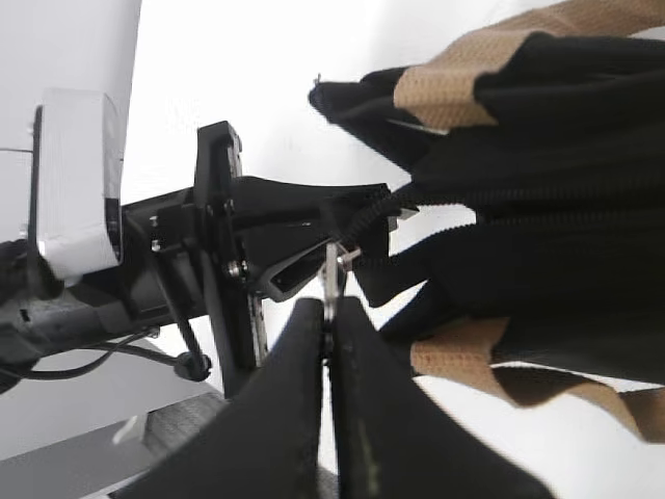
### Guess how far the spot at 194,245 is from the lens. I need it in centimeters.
approximately 20.4 centimeters

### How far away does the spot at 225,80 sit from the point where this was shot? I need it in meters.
approximately 0.482 meters

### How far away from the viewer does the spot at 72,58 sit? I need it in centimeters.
approximately 62.3 centimeters

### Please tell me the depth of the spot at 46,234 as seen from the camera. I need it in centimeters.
approximately 17.6 centimeters

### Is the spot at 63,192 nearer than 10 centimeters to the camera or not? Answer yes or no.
no

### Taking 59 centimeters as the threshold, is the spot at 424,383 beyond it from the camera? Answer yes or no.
no

